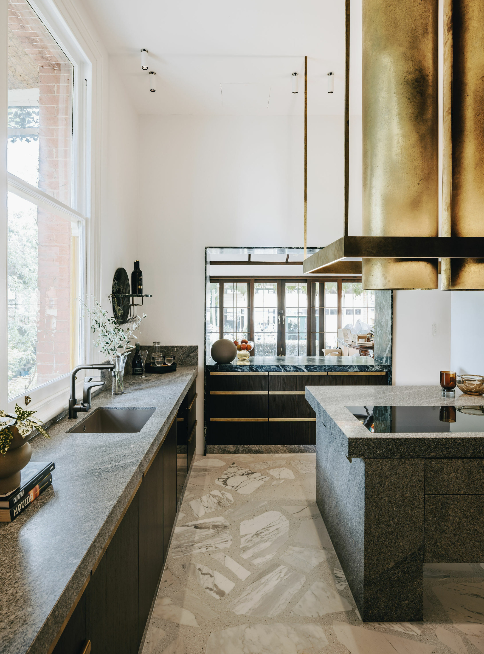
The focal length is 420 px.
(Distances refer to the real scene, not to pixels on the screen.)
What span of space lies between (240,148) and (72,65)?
1828 mm

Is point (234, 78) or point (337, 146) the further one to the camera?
point (337, 146)

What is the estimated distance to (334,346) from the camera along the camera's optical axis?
8000mm

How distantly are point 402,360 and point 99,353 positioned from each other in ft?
9.34

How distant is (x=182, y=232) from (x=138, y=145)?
94 cm

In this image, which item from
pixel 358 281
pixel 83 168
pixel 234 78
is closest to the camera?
pixel 83 168

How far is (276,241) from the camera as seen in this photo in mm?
4051

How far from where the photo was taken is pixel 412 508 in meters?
1.86

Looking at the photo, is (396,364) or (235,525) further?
(396,364)

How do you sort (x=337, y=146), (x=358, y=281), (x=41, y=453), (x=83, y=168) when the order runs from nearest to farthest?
(x=41, y=453) < (x=83, y=168) < (x=337, y=146) < (x=358, y=281)

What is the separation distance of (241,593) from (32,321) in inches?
65.8

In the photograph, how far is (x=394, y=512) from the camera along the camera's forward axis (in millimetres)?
1863

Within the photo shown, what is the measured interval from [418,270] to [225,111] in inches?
115

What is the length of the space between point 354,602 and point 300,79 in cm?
353

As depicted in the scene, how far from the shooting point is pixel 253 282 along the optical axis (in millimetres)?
7915

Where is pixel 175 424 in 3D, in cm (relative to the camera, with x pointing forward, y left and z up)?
(266, 42, -61)

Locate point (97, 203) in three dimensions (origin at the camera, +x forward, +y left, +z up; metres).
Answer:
(2.84, 0.99, 0.85)

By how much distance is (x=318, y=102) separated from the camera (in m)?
3.66

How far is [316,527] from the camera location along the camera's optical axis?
8.87ft

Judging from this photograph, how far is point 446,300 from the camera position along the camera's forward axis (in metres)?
4.13

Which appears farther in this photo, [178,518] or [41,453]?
[178,518]

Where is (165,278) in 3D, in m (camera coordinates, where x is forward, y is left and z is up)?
(4.08, 0.75, 0.48)

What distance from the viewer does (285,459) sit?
392 centimetres
